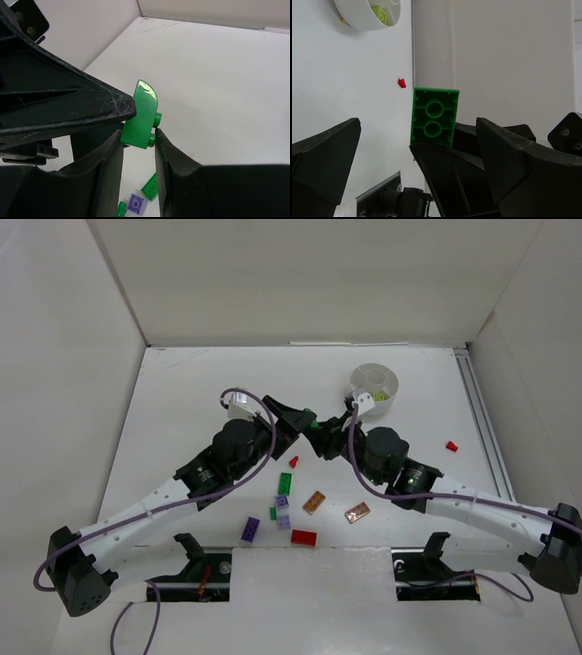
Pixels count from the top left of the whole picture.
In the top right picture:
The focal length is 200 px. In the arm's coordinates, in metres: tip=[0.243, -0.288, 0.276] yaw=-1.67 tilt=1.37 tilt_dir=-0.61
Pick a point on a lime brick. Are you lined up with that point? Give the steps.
Lime brick: at (380, 13)
Spot straight below the gripper: (416, 121)
Offset right in the image: about 0.198 m (measured in the arm's xy plane; from this camera angle, the point appears left of the landing spot)
Offset up in the image: about 0.246 m
Image right, in the arm's axes = (cos(yaw), sin(yaw)) = (cos(-1.67), sin(-1.67)) = (-0.099, -0.995)
Image up, in the arm's axes = (-sin(yaw), cos(yaw)) = (0.995, -0.099)
Move = offset right * image right + offset up * image up = 0.198 * (-0.099, -0.995) + 0.246 * (0.995, -0.099) = (0.225, -0.221) m
Goal = tip + move = (0.243, -0.288) + (0.225, -0.221) = (0.468, -0.509) m
Length of the move = sqrt(0.225^2 + (-0.221)^2) = 0.315 m
Lined up (within 0.02 m)? 0.315 >= 0.02, so no
